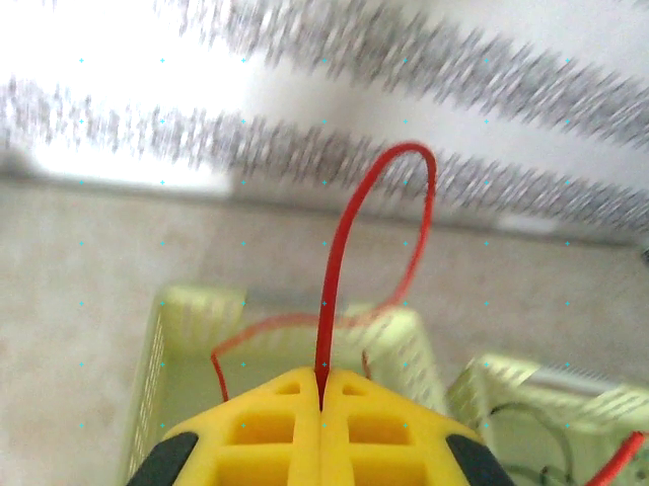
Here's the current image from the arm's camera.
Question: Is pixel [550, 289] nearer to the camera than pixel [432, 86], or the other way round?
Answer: pixel [432, 86]

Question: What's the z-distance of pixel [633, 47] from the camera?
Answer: 15.8 inches

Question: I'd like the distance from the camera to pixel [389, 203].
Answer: 20.6 inches

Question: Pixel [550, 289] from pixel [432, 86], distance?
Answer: 12.8 inches

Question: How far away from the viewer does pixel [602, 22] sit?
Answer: 14.9 inches

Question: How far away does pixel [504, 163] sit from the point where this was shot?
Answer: 19.7 inches

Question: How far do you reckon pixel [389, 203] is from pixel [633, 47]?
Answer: 11.6 inches

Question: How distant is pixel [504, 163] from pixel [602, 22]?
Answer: 6.6 inches

